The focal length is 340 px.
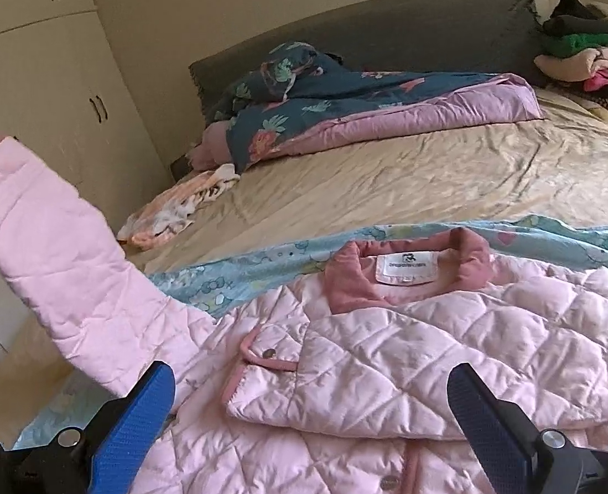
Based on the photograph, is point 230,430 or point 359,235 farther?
point 359,235

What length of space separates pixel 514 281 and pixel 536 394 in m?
0.18

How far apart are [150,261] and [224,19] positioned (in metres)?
1.88

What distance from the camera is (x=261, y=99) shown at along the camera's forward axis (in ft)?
4.64

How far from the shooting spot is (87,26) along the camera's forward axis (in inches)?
74.57

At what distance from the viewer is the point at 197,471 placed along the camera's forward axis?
284 millimetres

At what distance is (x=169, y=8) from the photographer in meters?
1.89

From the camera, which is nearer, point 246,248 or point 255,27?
point 246,248

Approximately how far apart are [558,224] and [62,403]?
36.98 inches

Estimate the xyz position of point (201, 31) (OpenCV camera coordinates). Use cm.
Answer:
(-71.8, -152.4, 196.4)

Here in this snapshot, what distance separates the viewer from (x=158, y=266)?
84.6 cm

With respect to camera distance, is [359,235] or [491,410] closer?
[491,410]

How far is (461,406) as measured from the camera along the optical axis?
0.09 metres

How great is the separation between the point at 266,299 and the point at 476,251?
1.013ft

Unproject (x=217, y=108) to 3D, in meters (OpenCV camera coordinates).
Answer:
(-0.451, -0.730, 1.642)

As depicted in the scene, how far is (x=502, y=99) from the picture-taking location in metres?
0.94

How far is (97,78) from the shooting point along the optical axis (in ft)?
6.75

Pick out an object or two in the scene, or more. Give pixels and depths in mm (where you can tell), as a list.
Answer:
- grey headboard [369,26]: 1564 mm
- pink sleeve [60,264]
- pink quilted jacket [369,463]: 250 mm
- collar [408,269]: 464 mm
- bed [425,170]: 797 mm
